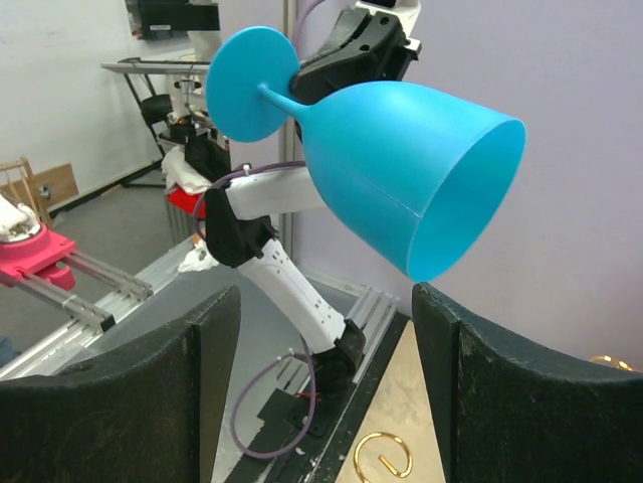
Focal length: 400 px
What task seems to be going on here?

Handing over a blue goblet between robot arms

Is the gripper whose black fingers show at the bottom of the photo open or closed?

The gripper is open.

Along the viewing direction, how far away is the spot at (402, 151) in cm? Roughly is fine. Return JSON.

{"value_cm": 15}

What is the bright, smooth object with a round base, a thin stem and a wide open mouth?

A plastic goblet

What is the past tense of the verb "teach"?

Taught

